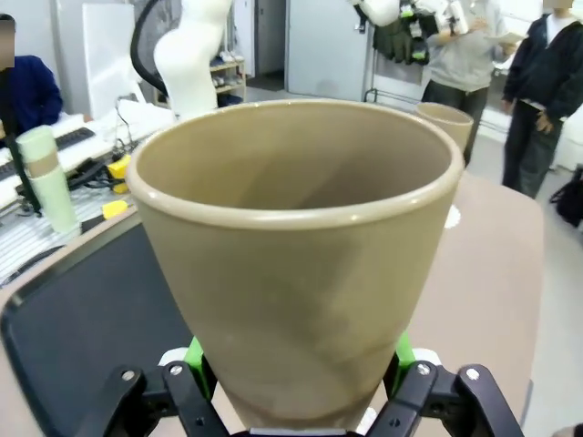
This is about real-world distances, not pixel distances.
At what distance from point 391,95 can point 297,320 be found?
4349 mm

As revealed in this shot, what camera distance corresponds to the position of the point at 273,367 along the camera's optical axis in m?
0.077

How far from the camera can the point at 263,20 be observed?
443.6 cm

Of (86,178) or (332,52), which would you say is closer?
(86,178)

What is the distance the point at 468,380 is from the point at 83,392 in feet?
1.030

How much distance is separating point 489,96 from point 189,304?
4.079 metres

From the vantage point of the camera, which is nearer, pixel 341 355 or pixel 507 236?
pixel 341 355

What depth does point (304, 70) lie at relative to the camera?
414.1 centimetres

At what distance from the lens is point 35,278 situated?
0.339 m

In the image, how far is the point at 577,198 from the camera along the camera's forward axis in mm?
1907

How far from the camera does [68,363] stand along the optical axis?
26.1cm

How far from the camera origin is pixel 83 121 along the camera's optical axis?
1125 millimetres

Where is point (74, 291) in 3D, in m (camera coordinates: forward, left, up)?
(0.339, 0.269, -0.077)

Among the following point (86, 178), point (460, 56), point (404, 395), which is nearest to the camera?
point (404, 395)

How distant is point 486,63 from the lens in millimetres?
1404

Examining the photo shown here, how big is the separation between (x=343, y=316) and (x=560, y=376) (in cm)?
171.7

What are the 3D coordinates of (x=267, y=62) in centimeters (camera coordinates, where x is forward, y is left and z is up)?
(490.1, 42.8, 270.9)

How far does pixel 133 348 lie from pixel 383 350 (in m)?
0.287

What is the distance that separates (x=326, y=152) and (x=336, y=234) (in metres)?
0.068

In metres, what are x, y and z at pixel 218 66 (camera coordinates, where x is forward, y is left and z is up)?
(2.875, 0.729, 1.565)

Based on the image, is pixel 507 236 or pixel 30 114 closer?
pixel 507 236

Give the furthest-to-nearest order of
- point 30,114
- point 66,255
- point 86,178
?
1. point 30,114
2. point 86,178
3. point 66,255

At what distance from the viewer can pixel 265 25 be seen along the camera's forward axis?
4.492m
